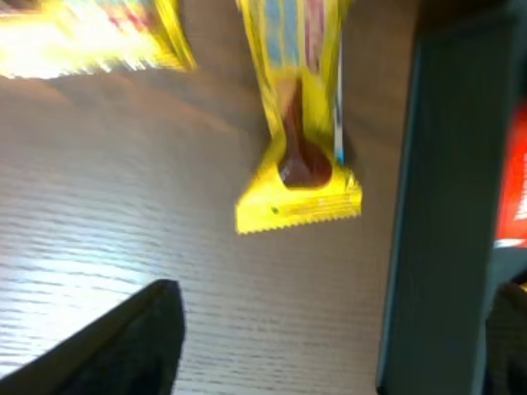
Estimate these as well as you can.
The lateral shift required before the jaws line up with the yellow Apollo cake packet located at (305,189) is 1 centimeter left.
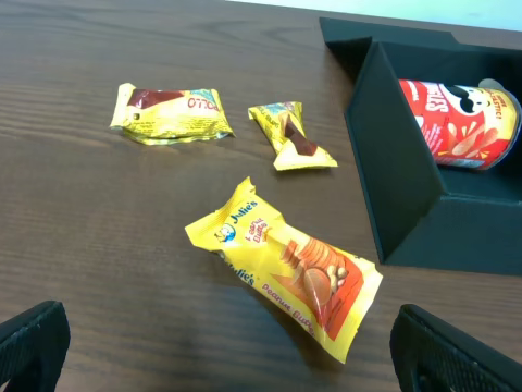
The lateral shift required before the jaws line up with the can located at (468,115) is 19 centimeters right.
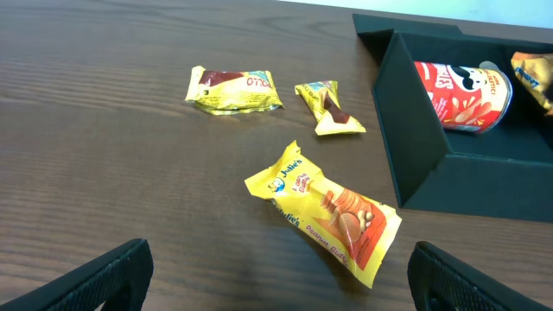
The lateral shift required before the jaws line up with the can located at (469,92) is 19 centimeters right.
